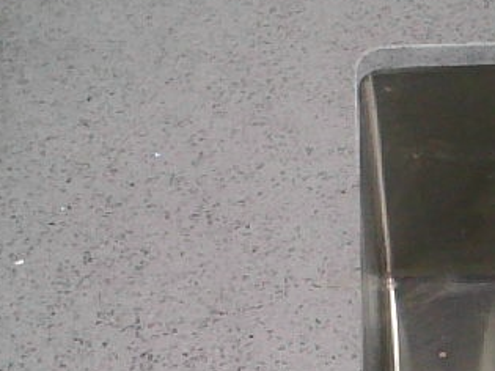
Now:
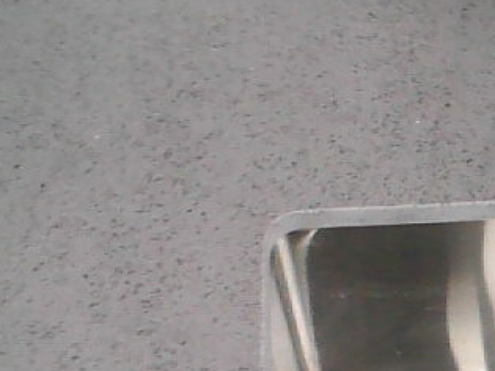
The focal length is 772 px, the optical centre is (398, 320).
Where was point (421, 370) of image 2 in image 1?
[482, 253]
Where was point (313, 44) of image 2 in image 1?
out of view
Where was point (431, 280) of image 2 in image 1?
[494, 134]
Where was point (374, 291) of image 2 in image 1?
[443, 145]
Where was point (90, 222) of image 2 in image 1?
[207, 53]
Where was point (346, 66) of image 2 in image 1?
out of view
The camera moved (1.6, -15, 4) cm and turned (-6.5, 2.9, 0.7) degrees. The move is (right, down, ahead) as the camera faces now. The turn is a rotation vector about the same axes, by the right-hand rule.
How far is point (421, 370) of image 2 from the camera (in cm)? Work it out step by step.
In image 1: (482, 253)
Lens distortion: small
Corrected for the turn = (482, 253) rotated by (6.5, -2.9, -0.7) degrees = (442, 163)
Shift in y = 163 - 370 = -207 px
Pixels from centre = 163 - 320 = -157 px
Depth = (focal length · move down - pixels from centre · move ahead) / shift = (772 · (-15) - (-157) · 4) / (-207) = (-11580 - (-628)) / (-207) = -10952 / (-207) = 52.9 cm
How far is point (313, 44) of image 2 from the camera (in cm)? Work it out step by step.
In image 1: out of view, so can't triangulate
Estimated depth ≈ 43.4 cm
